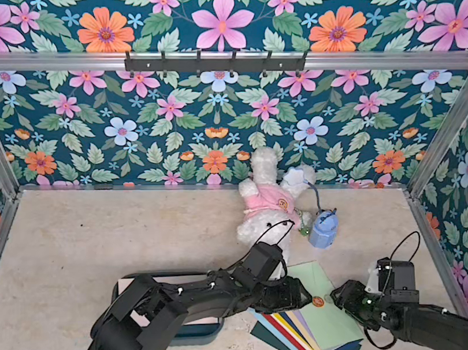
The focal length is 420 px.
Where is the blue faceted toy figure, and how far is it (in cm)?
(326, 222), 103.4 cm
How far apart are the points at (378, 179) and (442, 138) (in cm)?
20.2
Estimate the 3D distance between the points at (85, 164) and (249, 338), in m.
0.659
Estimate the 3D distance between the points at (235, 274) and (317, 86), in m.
0.527
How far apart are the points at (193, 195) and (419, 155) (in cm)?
64.0
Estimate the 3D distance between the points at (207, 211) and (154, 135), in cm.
25.0
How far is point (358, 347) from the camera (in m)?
0.922
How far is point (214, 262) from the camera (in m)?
1.057
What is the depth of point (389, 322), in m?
0.713
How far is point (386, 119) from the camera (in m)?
1.087
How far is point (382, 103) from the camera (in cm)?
105.8
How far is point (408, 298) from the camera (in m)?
0.757
